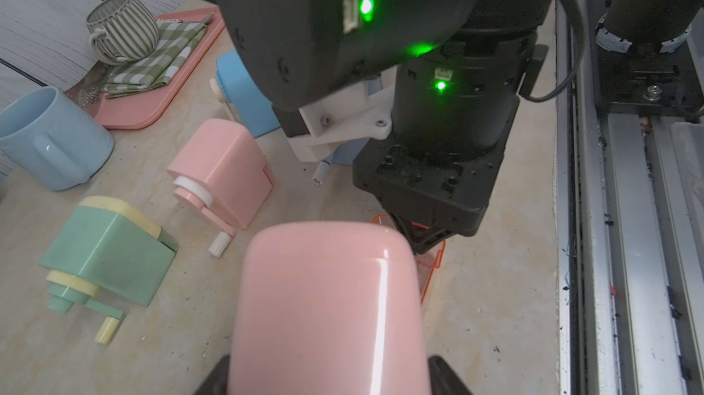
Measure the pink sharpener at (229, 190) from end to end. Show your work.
Actual size: about 8.8 cm
Opposite edges: (193, 134), (249, 222)
Size in pixels = sqrt((249 - 193)^2 + (222 - 134)^2) = 104 px
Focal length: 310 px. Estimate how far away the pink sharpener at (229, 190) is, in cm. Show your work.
Depth = focal length * actual size / size in pixels = 310 * 8.8 / 104 = 26.2 cm
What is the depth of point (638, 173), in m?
0.240
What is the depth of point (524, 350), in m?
0.195
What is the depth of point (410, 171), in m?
0.149
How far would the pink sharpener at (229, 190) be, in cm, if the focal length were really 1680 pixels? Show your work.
Depth = focal length * actual size / size in pixels = 1680 * 8.8 / 104 = 142.2 cm
